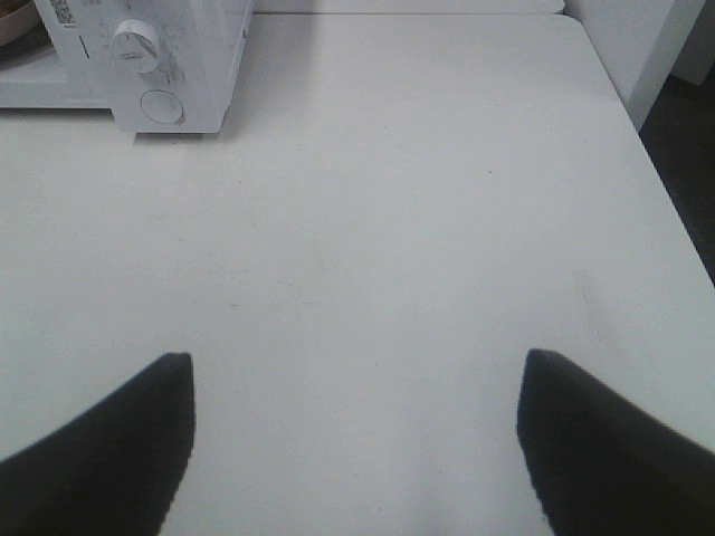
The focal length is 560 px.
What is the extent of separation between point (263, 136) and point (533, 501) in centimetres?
38.3

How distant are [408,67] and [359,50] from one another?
0.06 m

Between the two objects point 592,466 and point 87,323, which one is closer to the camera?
point 592,466

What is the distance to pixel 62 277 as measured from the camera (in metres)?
0.43

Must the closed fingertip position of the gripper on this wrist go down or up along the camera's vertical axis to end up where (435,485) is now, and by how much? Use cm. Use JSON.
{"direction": "down", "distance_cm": 11.0}

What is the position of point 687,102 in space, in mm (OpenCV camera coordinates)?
(964, -418, 1642)

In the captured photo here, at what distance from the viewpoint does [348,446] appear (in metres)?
0.34

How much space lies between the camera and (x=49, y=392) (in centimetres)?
36.8

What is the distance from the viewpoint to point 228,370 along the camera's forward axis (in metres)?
0.38

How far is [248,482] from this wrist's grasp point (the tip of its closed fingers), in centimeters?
24.6

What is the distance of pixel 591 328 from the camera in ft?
1.31

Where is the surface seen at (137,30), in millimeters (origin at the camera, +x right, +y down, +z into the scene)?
(-164, -161, 422)

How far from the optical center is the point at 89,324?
40.1 cm

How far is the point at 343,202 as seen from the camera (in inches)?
18.97

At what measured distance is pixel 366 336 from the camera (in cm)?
39.5

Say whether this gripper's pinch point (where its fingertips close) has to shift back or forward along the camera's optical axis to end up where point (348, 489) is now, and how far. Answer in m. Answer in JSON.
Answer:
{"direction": "forward", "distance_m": 0.209}

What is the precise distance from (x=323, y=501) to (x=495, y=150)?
0.35 meters

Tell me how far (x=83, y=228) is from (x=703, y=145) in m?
1.59

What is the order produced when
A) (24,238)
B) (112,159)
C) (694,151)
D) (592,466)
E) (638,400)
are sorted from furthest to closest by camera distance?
(694,151)
(112,159)
(24,238)
(638,400)
(592,466)

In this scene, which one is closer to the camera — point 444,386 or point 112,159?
point 444,386

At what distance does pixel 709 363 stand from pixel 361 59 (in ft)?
1.46

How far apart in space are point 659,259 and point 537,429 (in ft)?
1.27

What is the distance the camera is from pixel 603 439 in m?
0.09

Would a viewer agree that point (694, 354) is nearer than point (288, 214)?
Yes

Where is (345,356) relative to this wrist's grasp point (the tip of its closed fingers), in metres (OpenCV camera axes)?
(-0.008, 0.046, 0.264)

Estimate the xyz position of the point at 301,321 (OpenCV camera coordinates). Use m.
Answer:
(-0.040, 0.055, 0.403)

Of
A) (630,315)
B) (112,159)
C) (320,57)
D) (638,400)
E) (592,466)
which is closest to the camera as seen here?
(592,466)
